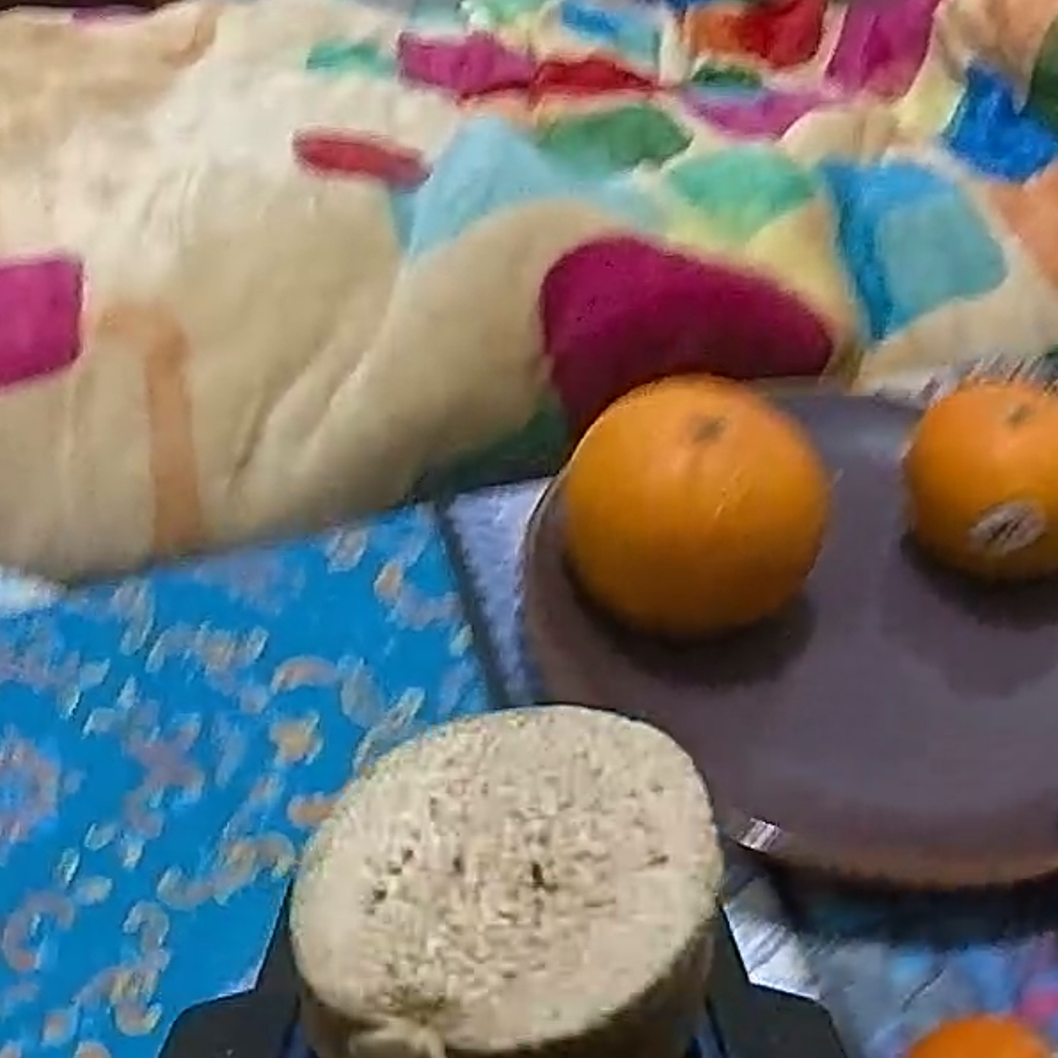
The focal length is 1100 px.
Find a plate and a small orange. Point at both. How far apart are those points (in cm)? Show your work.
Plate: pixel (881, 732), depth ≈ 26.0 cm
Small orange: pixel (694, 501), depth ≈ 25.5 cm
Offset across the image ≈ 7.4 cm
Depth offset = 26.0 - 25.5 = 0.5 cm
Distance = √(offset across the image² + depth offset²) = √(7.4² + 0.5²) = 7.4 cm
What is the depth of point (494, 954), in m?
0.084
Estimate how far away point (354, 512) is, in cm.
47.8
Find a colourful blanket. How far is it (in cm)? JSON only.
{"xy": [43, 292], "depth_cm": 48.6}
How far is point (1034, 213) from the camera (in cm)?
59.0
